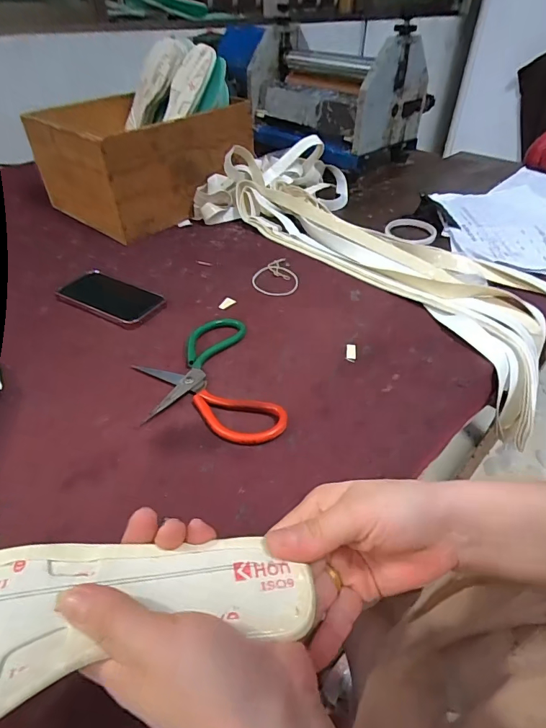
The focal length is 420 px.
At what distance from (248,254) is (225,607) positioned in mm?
573

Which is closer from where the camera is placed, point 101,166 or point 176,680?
point 176,680

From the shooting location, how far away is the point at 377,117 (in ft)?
2.975

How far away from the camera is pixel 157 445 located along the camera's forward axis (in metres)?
0.411

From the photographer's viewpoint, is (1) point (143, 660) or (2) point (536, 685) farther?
(2) point (536, 685)

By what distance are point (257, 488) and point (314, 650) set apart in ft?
0.524

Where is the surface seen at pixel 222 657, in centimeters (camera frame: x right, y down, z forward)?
(-2.2, 12.8, 18.3)

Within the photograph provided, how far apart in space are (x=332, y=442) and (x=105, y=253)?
52.4cm

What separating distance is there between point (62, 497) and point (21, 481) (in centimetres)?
4.3

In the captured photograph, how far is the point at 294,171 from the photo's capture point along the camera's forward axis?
0.841 meters

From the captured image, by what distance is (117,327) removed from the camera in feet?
1.797

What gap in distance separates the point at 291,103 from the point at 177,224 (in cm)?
46.3

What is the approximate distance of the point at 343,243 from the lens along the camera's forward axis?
70.4 centimetres

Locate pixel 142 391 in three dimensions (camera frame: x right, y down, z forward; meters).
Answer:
(-0.143, 0.030, 0.465)

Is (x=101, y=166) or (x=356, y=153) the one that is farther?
(x=356, y=153)

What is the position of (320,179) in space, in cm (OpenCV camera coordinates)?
(9.9, -38.9, 88.6)

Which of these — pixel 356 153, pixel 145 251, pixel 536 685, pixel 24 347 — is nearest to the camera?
pixel 536 685

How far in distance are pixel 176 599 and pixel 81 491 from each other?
0.199 m

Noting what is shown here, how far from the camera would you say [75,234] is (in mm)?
760

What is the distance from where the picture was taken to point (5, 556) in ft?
0.753

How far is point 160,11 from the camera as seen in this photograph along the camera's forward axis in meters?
1.192

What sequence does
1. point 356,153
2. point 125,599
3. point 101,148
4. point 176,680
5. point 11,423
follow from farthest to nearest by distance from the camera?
point 356,153 > point 101,148 > point 11,423 > point 125,599 > point 176,680

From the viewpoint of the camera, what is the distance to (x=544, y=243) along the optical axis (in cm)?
71.4
